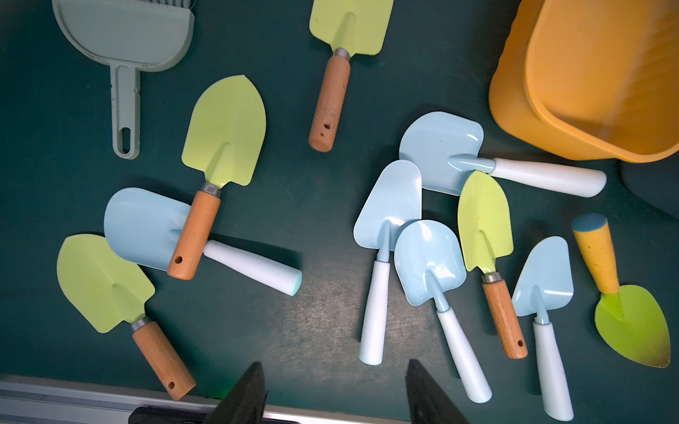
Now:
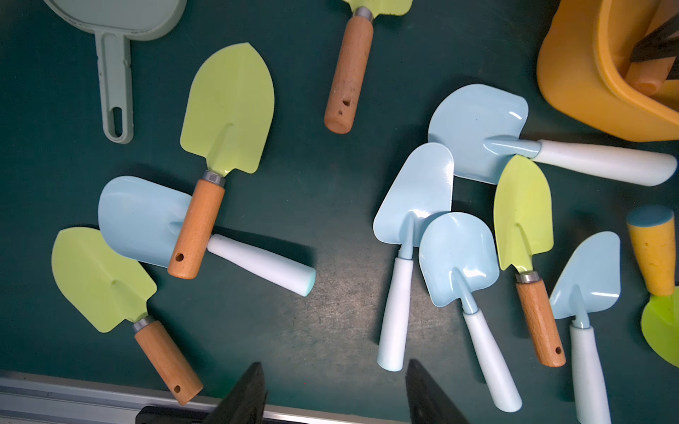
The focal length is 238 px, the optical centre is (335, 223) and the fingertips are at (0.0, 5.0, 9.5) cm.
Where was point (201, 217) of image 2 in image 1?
[198, 223]
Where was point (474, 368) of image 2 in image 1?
[449, 364]
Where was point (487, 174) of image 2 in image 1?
[452, 186]
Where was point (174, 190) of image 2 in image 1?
[175, 201]
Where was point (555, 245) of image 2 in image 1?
[515, 249]
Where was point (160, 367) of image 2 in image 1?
[155, 365]
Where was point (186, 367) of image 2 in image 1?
[180, 365]
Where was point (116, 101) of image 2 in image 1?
[125, 123]
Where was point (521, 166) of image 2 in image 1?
[480, 180]
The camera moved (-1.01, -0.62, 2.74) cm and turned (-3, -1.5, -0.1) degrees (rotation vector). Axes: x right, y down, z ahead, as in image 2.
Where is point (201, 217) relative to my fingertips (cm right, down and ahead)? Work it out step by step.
In image 1: (198, 223)
Lens distortion: small
With the camera's turn undone = (198, 223) rotated by (3, 1.5, 0.1) degrees = (206, 210)
Disparity in y = 210 - 217 = -7 px, too small to triangulate
Estimated depth ≈ 20.2 cm
Right of the camera = (x - centre x) * depth / focal length = (201 - 335) * 20.2 / 238 = -11.4 cm
Down from the camera = (y - centre y) * depth / focal length = (217 - 223) * 20.2 / 238 = -0.5 cm
Offset = (right, down, depth) - fingertips = (-11.4, -0.5, 20.2) - (0.0, 5.0, 9.5) = (-11.4, -5.5, 10.7) cm
Would the fingertips close on that exact spot? no
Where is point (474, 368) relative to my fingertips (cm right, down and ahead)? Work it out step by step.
In image 1: (449, 364)
Lens distortion: small
With the camera's turn undone = (449, 364) rotated by (3, 1.5, 0.1) degrees = (453, 350)
Disparity in x = 453 - 474 = -21 px
Pixels from centre = 453 - 335 = 118 px
Depth = (focal length * move right - pixels from centre * move ahead) / disparity = (238 * (-1.01) - 118 * 2.74) / (-21) = (-240.38 - 323.32) / (-21) = -563.7 / (-21) = 26.8 cm
Right of the camera ≈ 15.6 cm
Down from the camera ≈ 15.2 cm
Offset = (right, down, depth) - fingertips = (15.6, 15.2, 26.8) - (0.0, 5.0, 9.5) = (15.6, 10.2, 17.3) cm
Would the fingertips close on that exact spot? no
